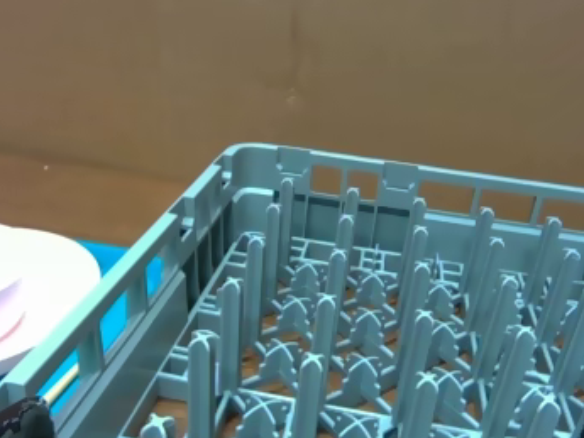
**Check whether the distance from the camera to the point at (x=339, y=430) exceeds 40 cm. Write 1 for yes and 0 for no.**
0

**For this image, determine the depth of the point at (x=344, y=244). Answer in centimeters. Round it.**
45 cm

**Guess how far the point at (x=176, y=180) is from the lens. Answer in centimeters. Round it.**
66 cm

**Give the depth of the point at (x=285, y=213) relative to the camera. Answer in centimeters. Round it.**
49 cm

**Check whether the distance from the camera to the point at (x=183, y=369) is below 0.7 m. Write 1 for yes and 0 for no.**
1

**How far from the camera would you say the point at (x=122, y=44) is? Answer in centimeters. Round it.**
61 cm

